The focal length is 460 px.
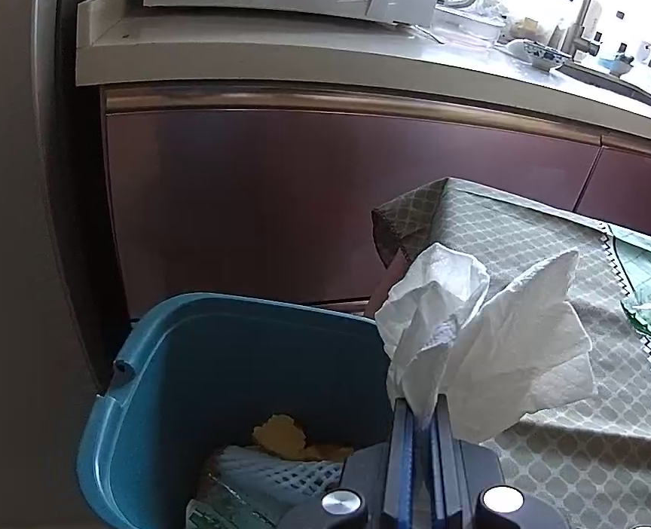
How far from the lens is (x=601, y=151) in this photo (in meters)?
0.66

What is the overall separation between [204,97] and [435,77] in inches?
10.62

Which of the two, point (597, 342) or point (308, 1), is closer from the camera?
point (597, 342)

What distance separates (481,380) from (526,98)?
0.56 metres

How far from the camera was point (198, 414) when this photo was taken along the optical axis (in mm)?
359

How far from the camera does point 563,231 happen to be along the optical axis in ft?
1.27

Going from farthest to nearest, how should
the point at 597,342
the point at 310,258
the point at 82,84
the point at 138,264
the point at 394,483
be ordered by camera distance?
the point at 310,258
the point at 138,264
the point at 82,84
the point at 597,342
the point at 394,483

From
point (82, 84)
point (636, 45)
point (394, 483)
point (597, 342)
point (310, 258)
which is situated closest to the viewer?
point (394, 483)

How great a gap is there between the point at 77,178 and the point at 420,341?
0.49 m

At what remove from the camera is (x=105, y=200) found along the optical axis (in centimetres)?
53.2

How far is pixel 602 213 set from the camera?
752 mm

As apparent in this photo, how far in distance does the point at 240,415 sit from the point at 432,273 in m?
0.29

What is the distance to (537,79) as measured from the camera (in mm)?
589

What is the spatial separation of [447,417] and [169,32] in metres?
0.51

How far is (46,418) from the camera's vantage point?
52.8 cm

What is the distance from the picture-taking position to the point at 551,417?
0.21 m

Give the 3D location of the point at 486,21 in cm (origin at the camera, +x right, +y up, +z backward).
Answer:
(27.7, 46.1, -74.3)

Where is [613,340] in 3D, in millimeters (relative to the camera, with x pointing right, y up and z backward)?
(198, -52, -273)

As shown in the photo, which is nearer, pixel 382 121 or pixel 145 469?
pixel 145 469

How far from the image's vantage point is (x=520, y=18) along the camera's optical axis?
0.99 m

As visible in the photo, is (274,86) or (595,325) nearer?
(595,325)

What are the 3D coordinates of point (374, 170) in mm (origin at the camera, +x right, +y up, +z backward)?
(60, 119, -577)

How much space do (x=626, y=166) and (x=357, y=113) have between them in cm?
53.0
